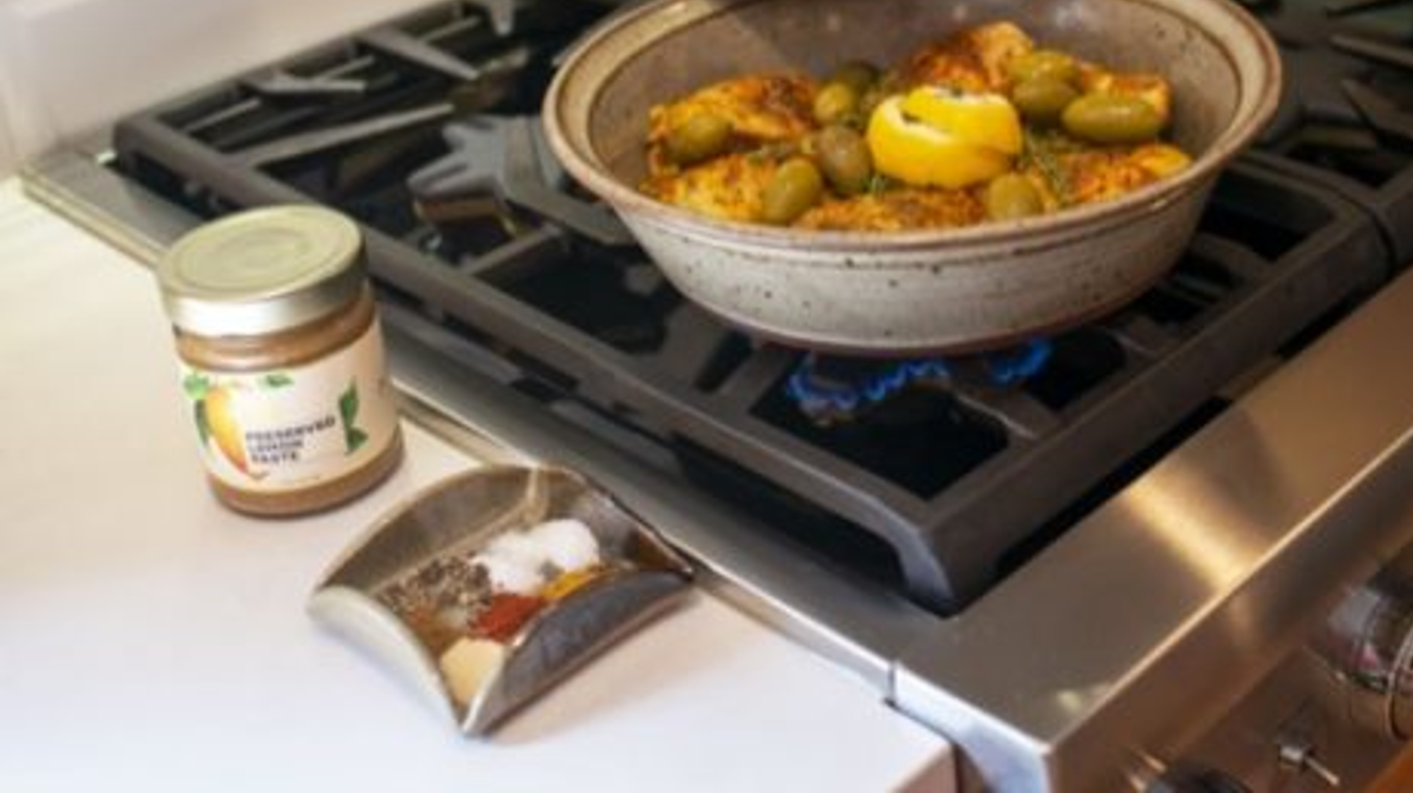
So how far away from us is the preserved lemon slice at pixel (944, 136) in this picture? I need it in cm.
I'd say 118.1 cm.
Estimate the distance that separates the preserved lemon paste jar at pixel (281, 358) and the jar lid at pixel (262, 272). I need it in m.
About 0.031 m, straight-line.
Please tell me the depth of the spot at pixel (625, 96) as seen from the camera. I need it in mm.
1244 mm from the camera.
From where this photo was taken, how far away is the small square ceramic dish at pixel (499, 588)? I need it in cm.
Depth: 106.1 cm.
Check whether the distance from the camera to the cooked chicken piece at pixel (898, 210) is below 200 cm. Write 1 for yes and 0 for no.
1
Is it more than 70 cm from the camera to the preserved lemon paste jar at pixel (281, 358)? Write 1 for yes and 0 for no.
1
